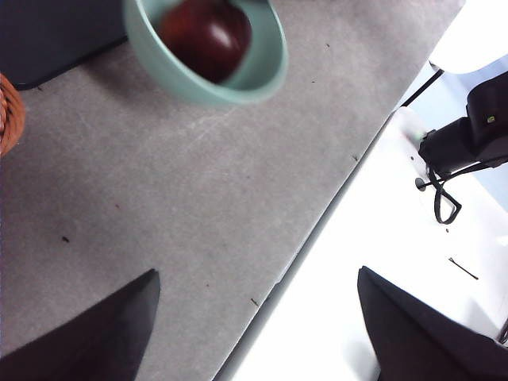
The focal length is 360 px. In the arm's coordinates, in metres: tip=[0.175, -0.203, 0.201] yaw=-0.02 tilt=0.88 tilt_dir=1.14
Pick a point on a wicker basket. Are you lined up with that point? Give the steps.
Wicker basket: pixel (11, 103)
Where the gripper would land if it went straight down: (158, 321)
Gap right in the picture ≈ -0.112 m
Gap up in the picture ≈ 0.113 m
Picture right, in the arm's axes = (cos(yaw), sin(yaw)) = (cos(-0.02), sin(-0.02)) = (1.000, -0.020)
Picture up, in the arm's axes = (-sin(yaw), cos(yaw)) = (0.020, 1.000)
Move = gap right * picture right + gap up * picture up = -0.112 * (1.000, -0.020) + 0.113 * (0.020, 1.000) = (-0.110, 0.115) m
Goal = tip + move = (0.175, -0.203) + (-0.110, 0.115) = (0.065, -0.088) m
Length of the move = sqrt((-0.110)^2 + 0.115^2) = 0.159 m
Lined up (within 0.02 m)? 0.159 >= 0.02, so no
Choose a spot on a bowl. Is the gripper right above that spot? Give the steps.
Bowl: pixel (258, 78)
Where the gripper would land if it went straight down: (158, 321)
Gap right in the picture ≈ 0.046 m
Gap up in the picture ≈ 0.185 m
Picture right, in the arm's axes = (cos(yaw), sin(yaw)) = (cos(-0.02), sin(-0.02)) = (1.000, -0.020)
Picture up, in the arm's axes = (-sin(yaw), cos(yaw)) = (0.020, 1.000)
Move = gap right * picture right + gap up * picture up = 0.046 * (1.000, -0.020) + 0.185 * (0.020, 1.000) = (0.050, 0.184) m
Goal = tip + move = (0.175, -0.203) + (0.050, 0.184) = (0.225, -0.019) m
Length of the move = sqrt(0.050^2 + 0.184^2) = 0.191 m
Lined up (within 0.02 m)? 0.191 >= 0.02, so no
